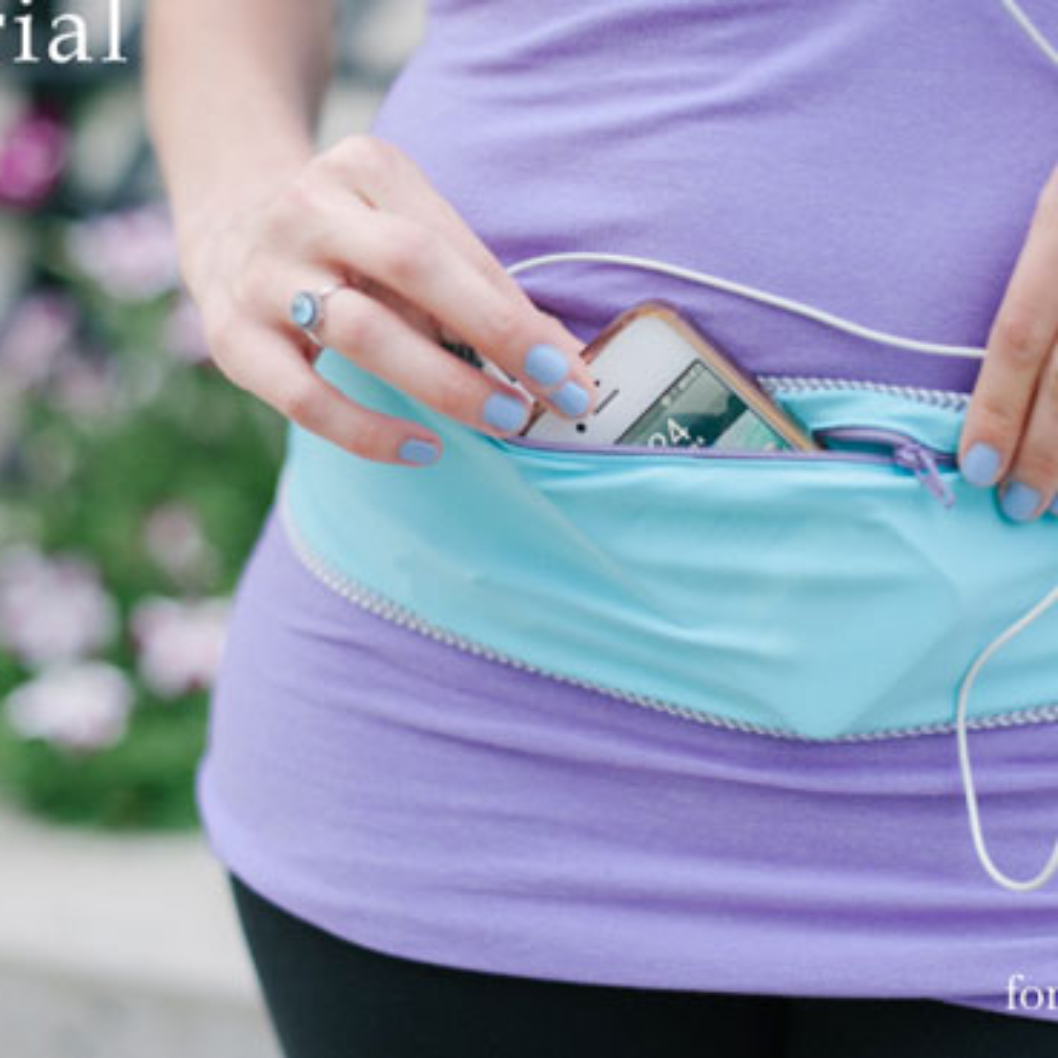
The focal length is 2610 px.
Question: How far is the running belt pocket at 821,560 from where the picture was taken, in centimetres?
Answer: Around 70.1 centimetres

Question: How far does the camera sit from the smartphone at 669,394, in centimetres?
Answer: Around 72.4 centimetres

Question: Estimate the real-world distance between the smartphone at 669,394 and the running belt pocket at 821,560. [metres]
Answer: Around 0.065 metres

